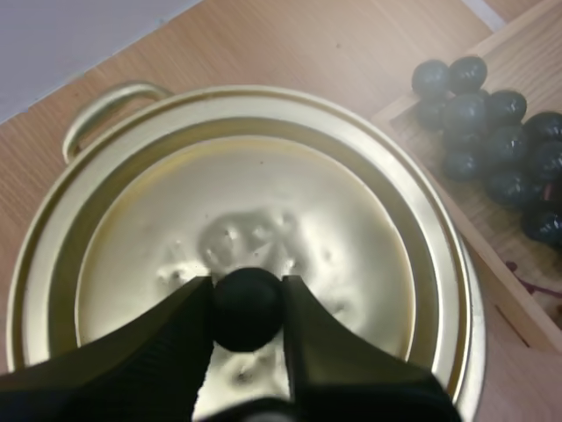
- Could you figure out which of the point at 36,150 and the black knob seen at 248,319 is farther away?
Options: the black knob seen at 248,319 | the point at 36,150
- the point at 36,150
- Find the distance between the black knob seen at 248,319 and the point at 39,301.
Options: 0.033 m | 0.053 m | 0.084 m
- 0.084 m
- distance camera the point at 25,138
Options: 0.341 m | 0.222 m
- 0.222 m
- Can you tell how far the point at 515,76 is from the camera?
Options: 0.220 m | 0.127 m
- 0.220 m
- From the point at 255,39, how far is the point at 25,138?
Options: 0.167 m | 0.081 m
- 0.167 m
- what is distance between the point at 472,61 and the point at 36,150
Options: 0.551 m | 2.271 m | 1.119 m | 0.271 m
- 0.271 m
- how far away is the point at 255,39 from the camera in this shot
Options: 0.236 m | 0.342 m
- 0.236 m
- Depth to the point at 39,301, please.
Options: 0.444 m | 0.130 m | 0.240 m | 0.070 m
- 0.130 m
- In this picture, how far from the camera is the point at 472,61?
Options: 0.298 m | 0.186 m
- 0.186 m
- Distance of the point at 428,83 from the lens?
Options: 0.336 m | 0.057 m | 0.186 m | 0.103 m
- 0.186 m
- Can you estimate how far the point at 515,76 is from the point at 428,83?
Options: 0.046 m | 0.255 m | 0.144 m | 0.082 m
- 0.082 m
